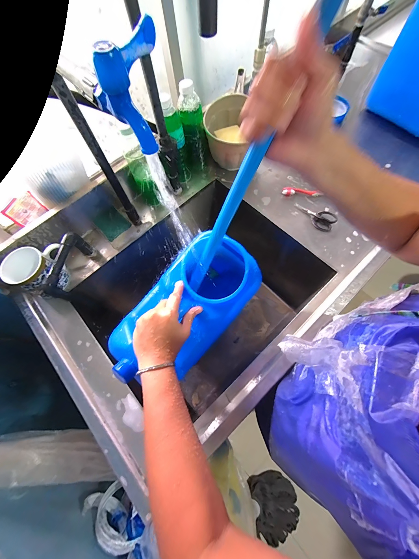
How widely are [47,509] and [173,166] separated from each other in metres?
0.82

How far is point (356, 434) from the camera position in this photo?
18.4 centimetres

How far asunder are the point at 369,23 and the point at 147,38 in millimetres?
1308

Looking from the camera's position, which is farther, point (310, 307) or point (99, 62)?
point (310, 307)

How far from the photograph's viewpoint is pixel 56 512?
45.2 cm

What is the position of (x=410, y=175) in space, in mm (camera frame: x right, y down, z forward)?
(569, -293, 629)

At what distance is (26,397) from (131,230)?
541 mm

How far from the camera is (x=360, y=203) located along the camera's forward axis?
0.29 m

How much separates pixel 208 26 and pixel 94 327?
0.57 m

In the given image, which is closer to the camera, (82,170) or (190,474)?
(190,474)

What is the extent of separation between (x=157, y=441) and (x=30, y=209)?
64.6cm

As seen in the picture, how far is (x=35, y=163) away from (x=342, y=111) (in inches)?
36.03

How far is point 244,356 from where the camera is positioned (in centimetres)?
80.4

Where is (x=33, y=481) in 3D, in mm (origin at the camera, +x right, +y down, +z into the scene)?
(-324, 372, 397)

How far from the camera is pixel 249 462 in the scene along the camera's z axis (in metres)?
1.12

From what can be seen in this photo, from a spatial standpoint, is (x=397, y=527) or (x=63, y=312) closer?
(x=397, y=527)

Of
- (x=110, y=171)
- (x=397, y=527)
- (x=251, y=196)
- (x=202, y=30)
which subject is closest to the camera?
(x=397, y=527)

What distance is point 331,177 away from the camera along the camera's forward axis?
0.882ft

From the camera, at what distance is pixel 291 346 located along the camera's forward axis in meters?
0.27

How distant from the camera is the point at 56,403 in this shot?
0.66 m

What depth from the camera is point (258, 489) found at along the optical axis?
1.00m

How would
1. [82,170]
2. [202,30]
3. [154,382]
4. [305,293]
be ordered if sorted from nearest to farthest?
1. [202,30]
2. [154,382]
3. [82,170]
4. [305,293]

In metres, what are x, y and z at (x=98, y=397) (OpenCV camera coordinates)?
(-0.233, 0.247, 0.454)
